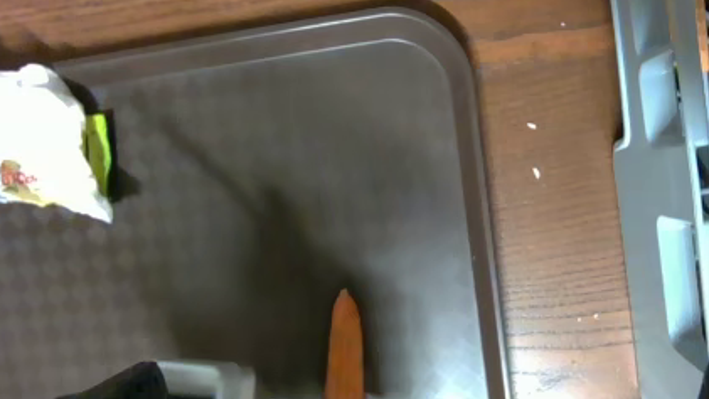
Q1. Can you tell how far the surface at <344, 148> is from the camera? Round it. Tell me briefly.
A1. In this image, the depth of the surface at <344, 148> is roughly 13 in.

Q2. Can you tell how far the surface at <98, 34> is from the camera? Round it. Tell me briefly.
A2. In this image, the depth of the surface at <98, 34> is roughly 14 in.

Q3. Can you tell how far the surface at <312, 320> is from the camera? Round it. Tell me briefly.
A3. In this image, the depth of the surface at <312, 320> is roughly 13 in.

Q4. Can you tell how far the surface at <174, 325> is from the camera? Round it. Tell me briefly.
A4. In this image, the depth of the surface at <174, 325> is roughly 14 in.

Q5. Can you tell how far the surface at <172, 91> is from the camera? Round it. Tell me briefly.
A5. In this image, the depth of the surface at <172, 91> is roughly 14 in.

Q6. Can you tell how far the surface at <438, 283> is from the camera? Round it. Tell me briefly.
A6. In this image, the depth of the surface at <438, 283> is roughly 13 in.

